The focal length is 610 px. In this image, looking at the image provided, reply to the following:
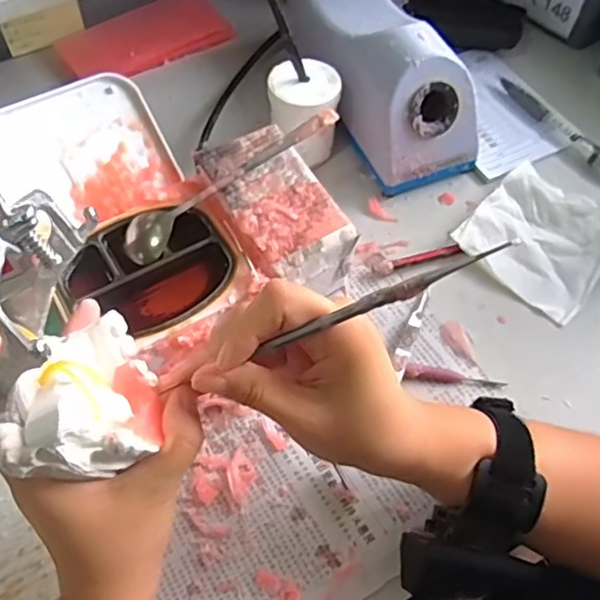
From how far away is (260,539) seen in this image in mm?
352

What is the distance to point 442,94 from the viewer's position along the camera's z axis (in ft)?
1.520

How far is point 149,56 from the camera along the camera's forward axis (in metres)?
0.585

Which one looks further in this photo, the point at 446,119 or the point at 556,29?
the point at 556,29

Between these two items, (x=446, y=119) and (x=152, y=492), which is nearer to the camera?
(x=152, y=492)

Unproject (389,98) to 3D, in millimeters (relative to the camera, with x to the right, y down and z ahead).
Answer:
(67, -150, 462)

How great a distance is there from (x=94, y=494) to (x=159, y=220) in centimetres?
21.8

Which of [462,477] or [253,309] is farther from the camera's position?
[462,477]

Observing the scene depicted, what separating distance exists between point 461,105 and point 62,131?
301 mm

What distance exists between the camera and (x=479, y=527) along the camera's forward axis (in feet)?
1.014

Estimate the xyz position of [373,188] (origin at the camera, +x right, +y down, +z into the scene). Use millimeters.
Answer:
(60, -90, 500)

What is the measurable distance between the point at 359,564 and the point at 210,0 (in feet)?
1.835

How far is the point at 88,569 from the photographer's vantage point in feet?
0.869

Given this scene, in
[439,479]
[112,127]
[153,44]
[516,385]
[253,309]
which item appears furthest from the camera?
[153,44]

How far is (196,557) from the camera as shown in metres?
0.345

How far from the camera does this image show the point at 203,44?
1.978 ft

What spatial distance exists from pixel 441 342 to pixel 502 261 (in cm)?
8.5

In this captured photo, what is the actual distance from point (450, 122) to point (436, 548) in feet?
1.028

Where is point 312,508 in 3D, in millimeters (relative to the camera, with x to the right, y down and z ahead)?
(7, 126, 362)

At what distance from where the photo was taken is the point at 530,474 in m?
0.302

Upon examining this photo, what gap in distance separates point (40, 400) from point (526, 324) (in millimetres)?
332

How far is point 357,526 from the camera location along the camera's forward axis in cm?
35.8

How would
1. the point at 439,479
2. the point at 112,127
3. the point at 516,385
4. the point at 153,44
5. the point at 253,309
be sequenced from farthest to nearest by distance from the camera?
1. the point at 153,44
2. the point at 112,127
3. the point at 516,385
4. the point at 439,479
5. the point at 253,309
